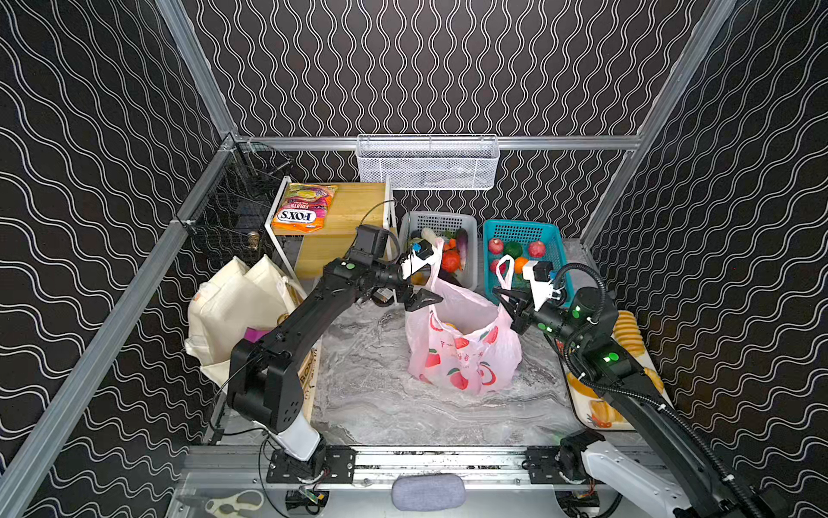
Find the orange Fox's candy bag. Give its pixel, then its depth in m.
(302, 207), 0.795 m
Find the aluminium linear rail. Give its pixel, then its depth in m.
(376, 467), 0.770 m
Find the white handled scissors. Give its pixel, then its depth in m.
(231, 504), 0.705 m
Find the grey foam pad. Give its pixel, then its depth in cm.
(424, 491), 70.2 cm
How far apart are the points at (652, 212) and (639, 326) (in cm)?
33.3
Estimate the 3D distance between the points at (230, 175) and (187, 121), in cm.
21.1
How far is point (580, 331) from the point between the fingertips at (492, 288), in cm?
20.0
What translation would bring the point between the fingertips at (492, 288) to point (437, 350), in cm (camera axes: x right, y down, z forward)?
-11.4, 15.4, 8.8
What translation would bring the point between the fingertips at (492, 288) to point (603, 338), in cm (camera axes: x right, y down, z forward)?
16.1, 8.0, -13.6
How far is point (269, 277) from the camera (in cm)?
78.1
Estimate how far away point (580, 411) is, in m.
0.83
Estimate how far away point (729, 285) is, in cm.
67.6
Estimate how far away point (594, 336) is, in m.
0.54
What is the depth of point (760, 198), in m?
0.61
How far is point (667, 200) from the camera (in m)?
0.85
